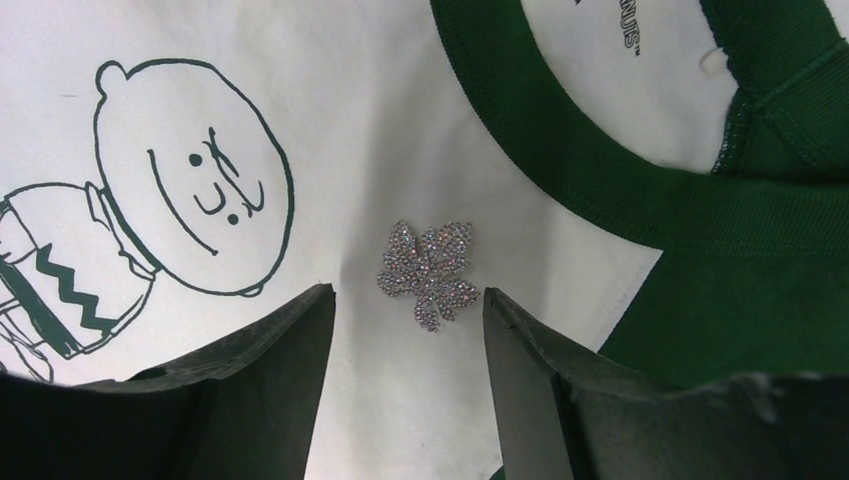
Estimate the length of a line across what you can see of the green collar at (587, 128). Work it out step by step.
Physical size ≈ 12.7 cm
Edges: (445, 49), (811, 254)
Size in pixels = √((811 − 445)² + (254 − 49)²) = 420 px
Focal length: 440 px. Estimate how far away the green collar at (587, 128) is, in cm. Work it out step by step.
Depth = focal length × physical size / size in pixels = 440 × 12.7 / 420 = 13.3 cm
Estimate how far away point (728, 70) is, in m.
0.118
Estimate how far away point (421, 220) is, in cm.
15.4
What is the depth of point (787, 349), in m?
0.142
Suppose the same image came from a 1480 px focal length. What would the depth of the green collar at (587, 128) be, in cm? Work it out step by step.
Depth = focal length × physical size / size in pixels = 1480 × 12.7 / 420 = 44.8 cm
